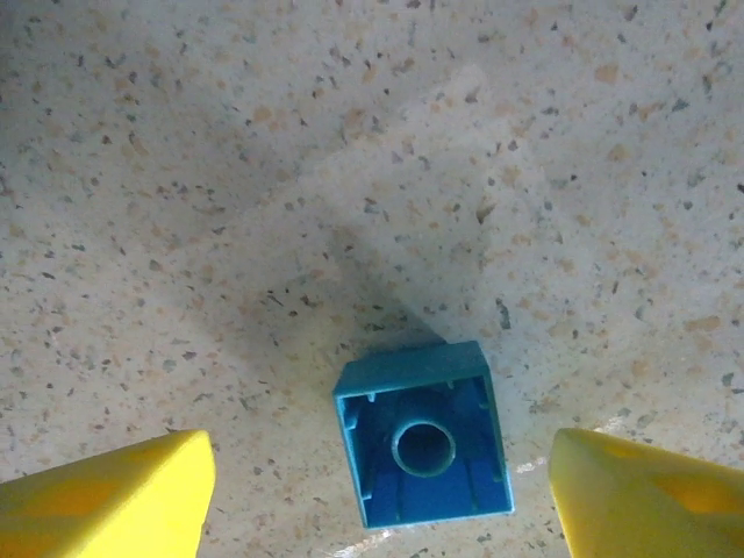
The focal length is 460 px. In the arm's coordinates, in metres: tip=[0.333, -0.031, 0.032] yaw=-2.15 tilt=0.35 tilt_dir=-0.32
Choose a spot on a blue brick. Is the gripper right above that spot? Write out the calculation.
Blue brick: pixel (416, 409)
Going straight down, the gripper lands at: (383, 437)
Offset right in the image ≈ 0.007 m
Offset up in the image ≈ 0.007 m
Image right, in the arm's axes = (cos(yaw), sin(yaw)) = (cos(-2.15), sin(-2.15)) = (-0.547, -0.837)
Image up, in the arm's axes = (-sin(yaw), cos(yaw)) = (0.837, -0.547)
Move = offset right * image right + offset up * image up = 0.007 * (-0.547, -0.837) + 0.007 * (0.837, -0.547) = (0.002, -0.010) m
Goal = tip + move = (0.333, -0.031) + (0.002, -0.010) = (0.335, -0.041) m
Length of the move = sqrt(0.002^2 + (-0.010)^2) = 0.010 m
Lined up (within 0.02 m)? 0.010 < 0.02, so yes
